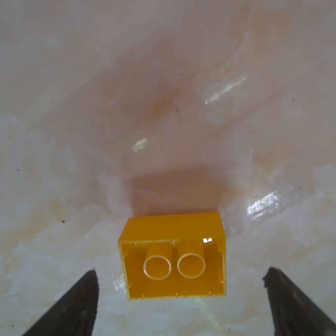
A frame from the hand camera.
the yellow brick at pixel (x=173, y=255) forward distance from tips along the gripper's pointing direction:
1.2 cm.
